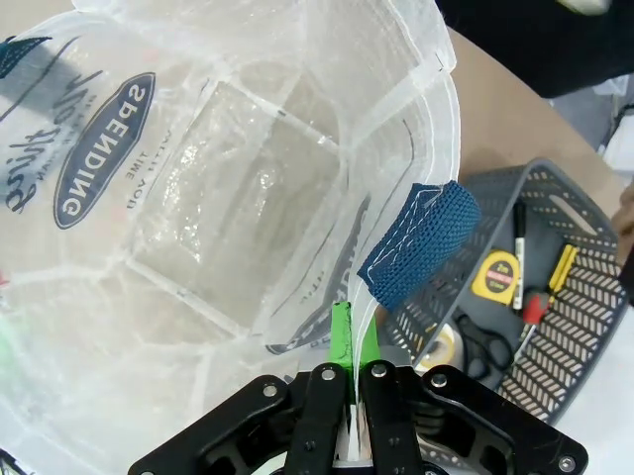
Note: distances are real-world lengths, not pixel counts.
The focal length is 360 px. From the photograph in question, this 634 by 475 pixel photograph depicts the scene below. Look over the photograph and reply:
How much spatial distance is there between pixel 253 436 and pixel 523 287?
40.9 cm

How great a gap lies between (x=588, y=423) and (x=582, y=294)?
0.29 m

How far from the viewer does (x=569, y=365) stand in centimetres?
31.0

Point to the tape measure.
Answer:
(495, 276)

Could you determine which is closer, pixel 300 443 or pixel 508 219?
pixel 300 443

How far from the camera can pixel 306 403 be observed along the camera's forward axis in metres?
0.09

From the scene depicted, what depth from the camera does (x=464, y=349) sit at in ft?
1.27

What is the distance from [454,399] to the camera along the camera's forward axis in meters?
0.09

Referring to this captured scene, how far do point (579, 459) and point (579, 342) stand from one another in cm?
35.2

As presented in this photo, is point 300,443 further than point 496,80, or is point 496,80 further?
point 496,80

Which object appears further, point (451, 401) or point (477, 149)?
point (477, 149)

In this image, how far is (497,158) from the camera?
1.255 ft

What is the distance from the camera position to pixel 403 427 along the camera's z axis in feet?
0.26

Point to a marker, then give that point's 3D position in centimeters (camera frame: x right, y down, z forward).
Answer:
[518, 227], at (23.8, -2.4, 36.9)

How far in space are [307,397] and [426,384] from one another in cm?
3.4

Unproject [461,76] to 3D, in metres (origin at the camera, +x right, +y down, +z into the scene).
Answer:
(0.178, -0.205, 0.373)

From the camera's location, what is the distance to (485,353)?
39.0 cm

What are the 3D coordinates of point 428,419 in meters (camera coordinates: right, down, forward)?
(0.034, 0.051, 0.095)

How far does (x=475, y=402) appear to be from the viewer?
85 millimetres
